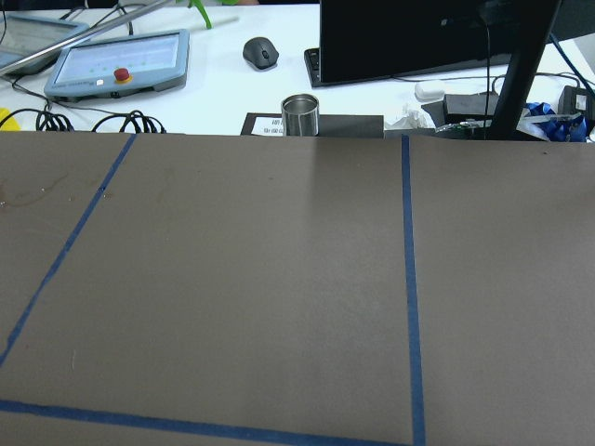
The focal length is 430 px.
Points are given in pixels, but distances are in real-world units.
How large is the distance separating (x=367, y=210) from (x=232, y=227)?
0.503 feet

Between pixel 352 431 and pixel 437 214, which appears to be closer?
pixel 352 431

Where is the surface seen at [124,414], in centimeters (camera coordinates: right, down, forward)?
(-15.3, 16.9, 37.6)

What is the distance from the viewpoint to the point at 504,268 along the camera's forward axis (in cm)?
43.4

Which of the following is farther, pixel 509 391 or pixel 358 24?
pixel 358 24

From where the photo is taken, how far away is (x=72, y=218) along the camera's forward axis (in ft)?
1.660

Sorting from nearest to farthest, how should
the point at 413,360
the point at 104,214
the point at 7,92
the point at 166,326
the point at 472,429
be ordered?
the point at 472,429
the point at 413,360
the point at 166,326
the point at 104,214
the point at 7,92

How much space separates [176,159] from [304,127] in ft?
0.565

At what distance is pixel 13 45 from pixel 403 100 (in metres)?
0.825

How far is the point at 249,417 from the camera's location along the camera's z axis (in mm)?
368

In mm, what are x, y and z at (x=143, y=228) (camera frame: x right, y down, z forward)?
(-177, 8, 491)

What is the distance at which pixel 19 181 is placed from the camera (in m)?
0.546

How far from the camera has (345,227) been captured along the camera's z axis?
47.4 centimetres

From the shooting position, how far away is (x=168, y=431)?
14.39 inches

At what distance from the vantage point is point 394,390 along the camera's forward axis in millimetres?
373

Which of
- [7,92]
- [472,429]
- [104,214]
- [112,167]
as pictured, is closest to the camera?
[472,429]

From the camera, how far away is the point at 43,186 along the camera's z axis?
21.24 inches

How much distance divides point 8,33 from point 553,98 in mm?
1102

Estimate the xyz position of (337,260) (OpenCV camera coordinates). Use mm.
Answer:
(40, 41, 451)

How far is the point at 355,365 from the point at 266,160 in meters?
0.273

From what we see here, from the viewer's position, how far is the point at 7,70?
834 millimetres

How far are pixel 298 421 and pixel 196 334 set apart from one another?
0.126 m

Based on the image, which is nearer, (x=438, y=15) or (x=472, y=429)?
(x=472, y=429)
